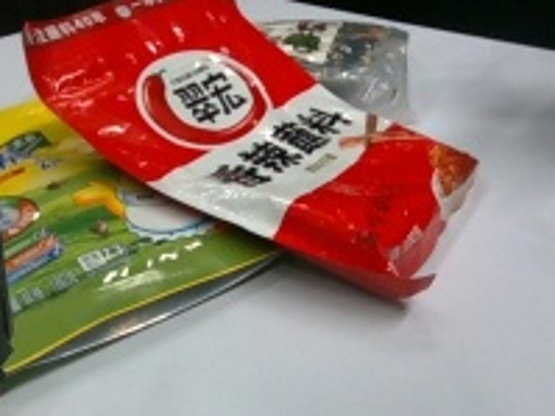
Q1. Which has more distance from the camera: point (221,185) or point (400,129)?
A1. point (400,129)

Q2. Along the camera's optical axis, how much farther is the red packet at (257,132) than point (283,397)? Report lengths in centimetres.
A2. about 10.8 cm

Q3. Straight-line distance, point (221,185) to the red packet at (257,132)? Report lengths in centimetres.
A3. about 6.1 cm

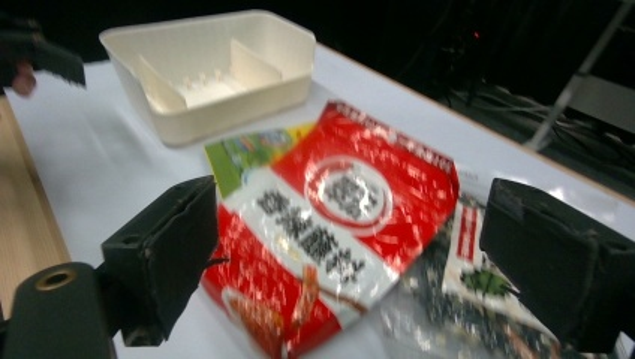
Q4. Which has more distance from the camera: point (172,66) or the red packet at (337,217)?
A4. point (172,66)

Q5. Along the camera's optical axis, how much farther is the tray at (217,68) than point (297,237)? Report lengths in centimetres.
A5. about 22.1 cm

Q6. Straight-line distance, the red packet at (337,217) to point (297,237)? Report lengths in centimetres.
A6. about 3.9 cm

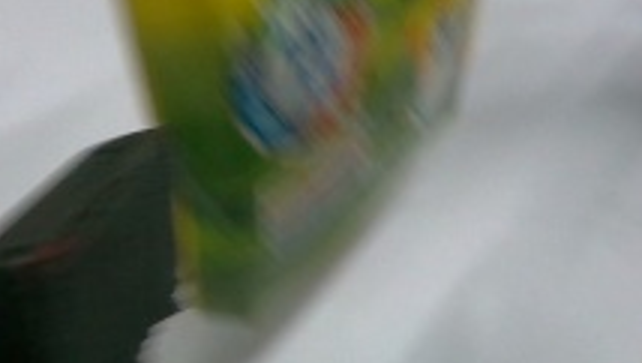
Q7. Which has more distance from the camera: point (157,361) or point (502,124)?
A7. point (502,124)

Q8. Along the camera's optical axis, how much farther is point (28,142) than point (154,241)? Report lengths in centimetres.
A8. about 26.3 cm

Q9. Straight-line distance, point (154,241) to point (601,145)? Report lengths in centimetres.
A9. about 31.4 cm

